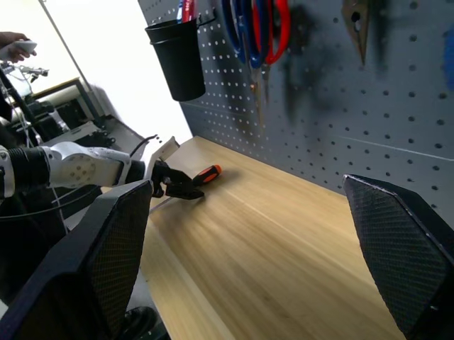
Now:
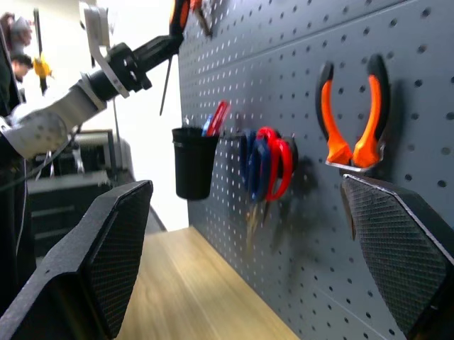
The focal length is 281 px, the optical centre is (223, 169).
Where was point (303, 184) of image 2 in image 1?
[300, 35]
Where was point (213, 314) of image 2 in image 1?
[244, 195]
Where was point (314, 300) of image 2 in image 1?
[333, 147]
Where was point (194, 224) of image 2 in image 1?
[198, 134]
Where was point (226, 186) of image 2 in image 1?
[219, 78]
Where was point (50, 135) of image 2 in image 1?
moved
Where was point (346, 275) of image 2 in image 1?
[360, 109]
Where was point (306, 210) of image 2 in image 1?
[308, 61]
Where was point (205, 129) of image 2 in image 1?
[179, 18]
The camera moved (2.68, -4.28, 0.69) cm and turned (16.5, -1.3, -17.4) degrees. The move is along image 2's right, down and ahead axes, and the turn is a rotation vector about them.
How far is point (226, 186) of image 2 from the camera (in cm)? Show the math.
Match in image 1: (219, 78)
Lens distortion: small
With the camera's turn undone = (219, 78) rotated by (-16.5, 1.3, 17.4) degrees = (240, 164)
Shift in y = 164 - 186 = -22 px
Pixels from centre = 164 - 169 = -5 px
Depth = (focal length · move down - pixels from centre · move ahead) / shift = (281 · (-4.28) - (-5) · 0.69) / (-22) = (-1202.68 - (-3.45)) / (-22) = -1199.23 / (-22) = 54.5 cm
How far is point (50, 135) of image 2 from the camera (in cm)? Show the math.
Match in image 1: it moved, so can't triangulate
Estimated depth ≈ 36.1 cm
